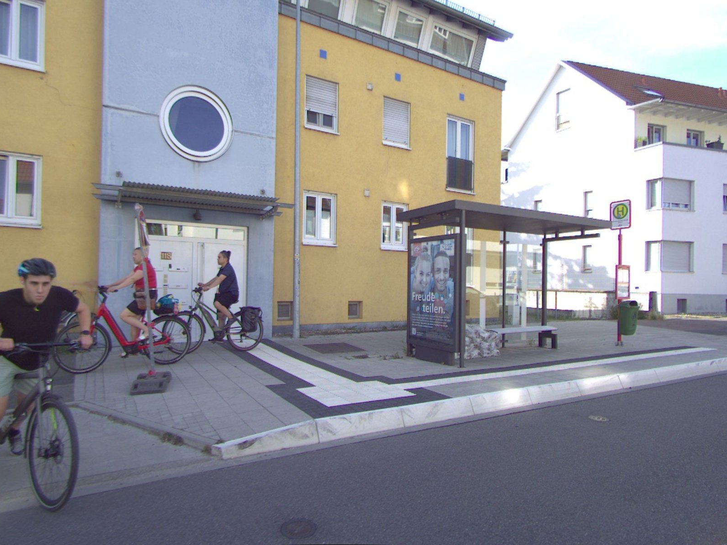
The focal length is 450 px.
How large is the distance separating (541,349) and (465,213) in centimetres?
294

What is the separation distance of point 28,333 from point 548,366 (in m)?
6.62

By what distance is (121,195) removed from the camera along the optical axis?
820cm

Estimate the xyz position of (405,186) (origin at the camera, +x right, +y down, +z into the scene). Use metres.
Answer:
(1.19, -2.35, 12.86)

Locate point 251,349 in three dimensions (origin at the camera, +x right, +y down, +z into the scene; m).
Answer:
(-2.04, 1.34, 7.99)

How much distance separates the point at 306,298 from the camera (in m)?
11.1

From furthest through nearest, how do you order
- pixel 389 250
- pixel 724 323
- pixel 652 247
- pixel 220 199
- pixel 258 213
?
pixel 652 247, pixel 724 323, pixel 389 250, pixel 258 213, pixel 220 199

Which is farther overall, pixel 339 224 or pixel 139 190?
pixel 339 224

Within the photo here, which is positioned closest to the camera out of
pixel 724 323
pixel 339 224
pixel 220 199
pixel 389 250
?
pixel 220 199

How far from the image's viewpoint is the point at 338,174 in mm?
11611

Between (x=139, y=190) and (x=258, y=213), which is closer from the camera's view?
(x=139, y=190)

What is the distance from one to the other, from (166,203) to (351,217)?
15.5 ft

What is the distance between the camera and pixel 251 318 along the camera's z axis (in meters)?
8.23

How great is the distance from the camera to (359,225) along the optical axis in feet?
39.3

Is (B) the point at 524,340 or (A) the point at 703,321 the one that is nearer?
(B) the point at 524,340

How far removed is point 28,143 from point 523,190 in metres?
25.6

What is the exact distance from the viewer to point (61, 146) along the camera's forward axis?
26.8 ft

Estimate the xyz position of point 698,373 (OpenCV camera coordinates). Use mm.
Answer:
(5444, 1589, 7601)

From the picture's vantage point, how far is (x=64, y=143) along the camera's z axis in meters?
8.21

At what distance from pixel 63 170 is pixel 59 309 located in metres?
6.31

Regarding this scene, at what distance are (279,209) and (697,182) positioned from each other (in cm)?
2114

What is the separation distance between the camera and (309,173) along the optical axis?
11.1m

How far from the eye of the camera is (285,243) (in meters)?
10.7
